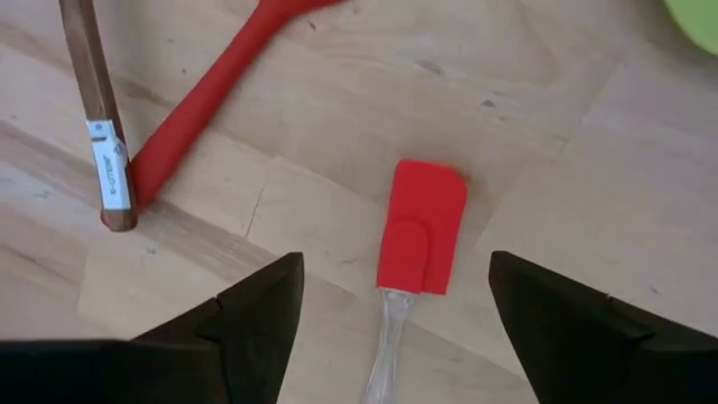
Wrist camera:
Viewed upside down, would the red mini spatula located at (421, 225) look lower in the photo than the red spoon located at (213, 90)? -> no
From the camera's perspective, should a hand pushing the red spoon located at (213, 90) sideways away from the gripper start on its left or right side? -> right
Keeping the red mini spatula located at (421, 225) visible while masking the red spoon located at (213, 90), from which side of the image should a card slide in: left or right? -> left
Suppose the gripper picks items starting from the bottom of the frame and working up. Which of the red mini spatula located at (421, 225) or the red spoon located at (213, 90) does it pick second? -> the red spoon
